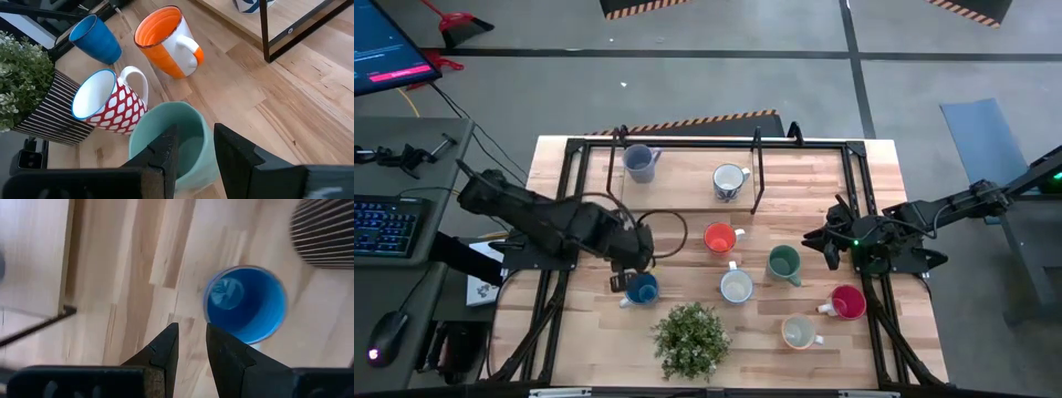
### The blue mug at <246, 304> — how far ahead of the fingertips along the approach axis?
Only counting the approach direction, the blue mug at <246, 304> is forward of the fingertip plane by 6.4 inches.

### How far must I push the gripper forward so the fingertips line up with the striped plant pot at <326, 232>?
The axial distance from the jaws to the striped plant pot at <326, 232> is 4.7 inches.

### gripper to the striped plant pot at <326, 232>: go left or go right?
From the hand's current position, the striped plant pot at <326, 232> is to the right.

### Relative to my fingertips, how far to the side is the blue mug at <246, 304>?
The left/right gap between the gripper fingers and the blue mug at <246, 304> measures 3.7 inches to the right.

